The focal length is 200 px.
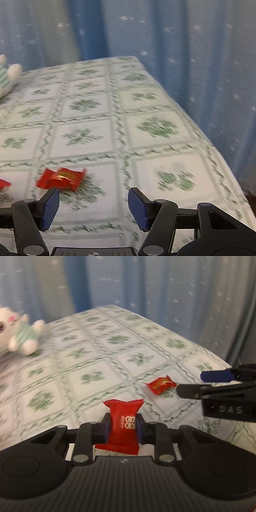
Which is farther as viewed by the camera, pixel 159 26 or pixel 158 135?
pixel 159 26

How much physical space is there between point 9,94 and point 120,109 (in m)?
0.286

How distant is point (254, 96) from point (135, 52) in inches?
16.33

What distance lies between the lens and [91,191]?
0.642 feet

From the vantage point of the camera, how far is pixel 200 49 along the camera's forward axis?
0.586m

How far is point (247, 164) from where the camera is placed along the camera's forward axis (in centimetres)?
89.3

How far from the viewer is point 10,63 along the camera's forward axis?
636 millimetres

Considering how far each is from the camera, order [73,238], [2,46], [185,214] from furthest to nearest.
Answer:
[2,46], [73,238], [185,214]

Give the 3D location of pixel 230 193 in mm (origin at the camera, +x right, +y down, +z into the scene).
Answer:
(108, 63, 183)

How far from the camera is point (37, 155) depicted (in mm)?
237

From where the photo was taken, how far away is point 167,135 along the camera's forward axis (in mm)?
261

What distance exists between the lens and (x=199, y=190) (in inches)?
7.51

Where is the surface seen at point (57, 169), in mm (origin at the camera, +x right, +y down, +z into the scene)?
(-80, 47, 219)

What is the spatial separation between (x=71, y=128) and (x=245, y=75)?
0.568 metres

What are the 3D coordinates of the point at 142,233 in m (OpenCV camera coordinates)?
(0.015, 0.089, 0.157)

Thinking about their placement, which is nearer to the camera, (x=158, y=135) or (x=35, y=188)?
(x=35, y=188)

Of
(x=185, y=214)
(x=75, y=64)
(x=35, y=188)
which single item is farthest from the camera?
(x=75, y=64)

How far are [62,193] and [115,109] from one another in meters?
0.165

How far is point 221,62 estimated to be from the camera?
58.6 centimetres

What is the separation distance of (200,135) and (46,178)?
196 millimetres

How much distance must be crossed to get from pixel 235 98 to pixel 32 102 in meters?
0.612

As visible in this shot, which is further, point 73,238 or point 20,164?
point 20,164

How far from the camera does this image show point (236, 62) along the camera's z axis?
21.96 inches
